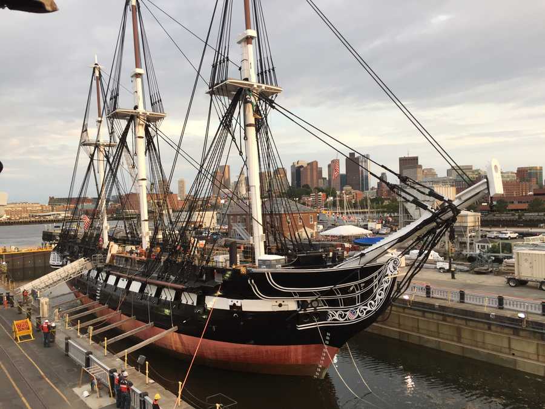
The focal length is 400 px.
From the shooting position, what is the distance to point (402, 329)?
2027 cm

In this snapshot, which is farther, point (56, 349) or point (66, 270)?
point (66, 270)

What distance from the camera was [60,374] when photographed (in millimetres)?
12773

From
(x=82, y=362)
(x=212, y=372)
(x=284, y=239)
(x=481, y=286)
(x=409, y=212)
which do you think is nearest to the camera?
(x=82, y=362)

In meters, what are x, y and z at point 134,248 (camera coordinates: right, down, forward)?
(-10.04, 3.18, 29.30)

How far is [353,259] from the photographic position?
1473cm

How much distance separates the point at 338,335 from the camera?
15141 mm

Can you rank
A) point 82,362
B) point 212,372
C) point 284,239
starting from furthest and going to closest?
point 284,239
point 212,372
point 82,362

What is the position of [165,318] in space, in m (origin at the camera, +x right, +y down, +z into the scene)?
(-4.77, 5.08, 17.95)

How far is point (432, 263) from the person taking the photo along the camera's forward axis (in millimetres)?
31953

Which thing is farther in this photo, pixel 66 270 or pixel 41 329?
pixel 66 270

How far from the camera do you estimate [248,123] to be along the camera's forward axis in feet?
55.8

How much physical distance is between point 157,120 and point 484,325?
76.5ft

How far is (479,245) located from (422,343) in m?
23.7

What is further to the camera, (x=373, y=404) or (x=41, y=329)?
(x=41, y=329)

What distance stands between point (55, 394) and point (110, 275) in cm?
1272

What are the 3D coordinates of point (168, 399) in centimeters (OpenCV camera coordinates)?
(-282, 528, 1092)

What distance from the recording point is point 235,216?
160 feet

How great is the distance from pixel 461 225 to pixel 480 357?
74.2ft

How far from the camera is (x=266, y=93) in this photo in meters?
18.1

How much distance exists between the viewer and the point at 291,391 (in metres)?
15.0

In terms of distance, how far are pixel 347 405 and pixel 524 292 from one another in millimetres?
12774

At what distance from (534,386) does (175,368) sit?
14.1m
